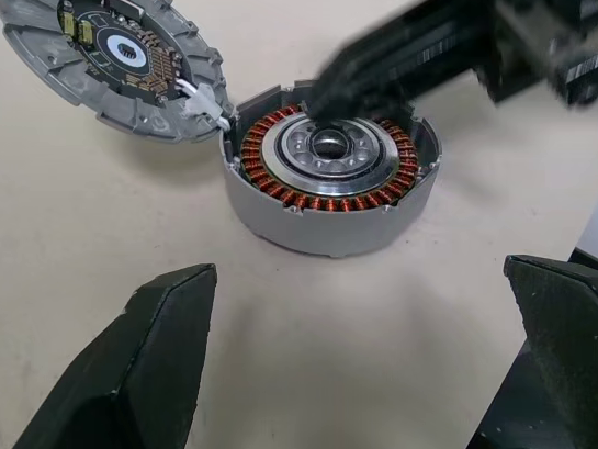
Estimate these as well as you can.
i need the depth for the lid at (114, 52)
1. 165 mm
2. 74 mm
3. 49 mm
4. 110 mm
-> 1
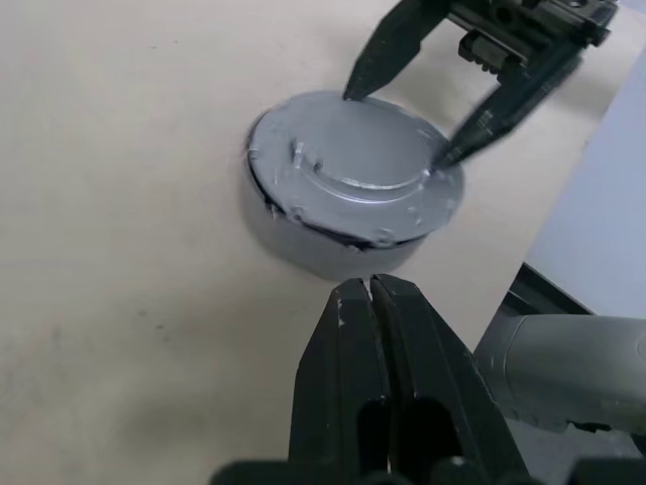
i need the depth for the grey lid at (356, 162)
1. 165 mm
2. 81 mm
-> 1
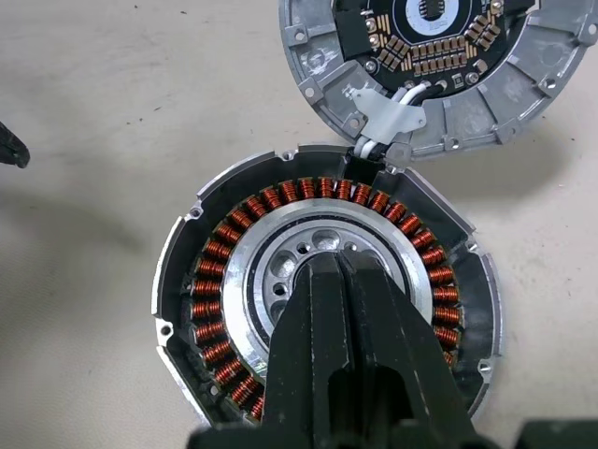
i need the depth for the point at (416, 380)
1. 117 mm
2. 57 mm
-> 2
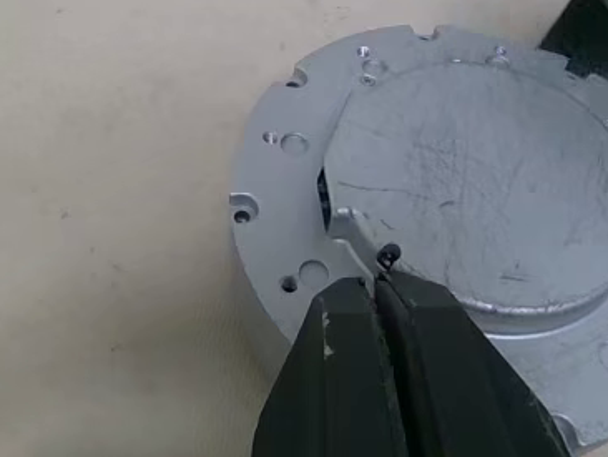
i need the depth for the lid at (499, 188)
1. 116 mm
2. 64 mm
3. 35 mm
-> 1
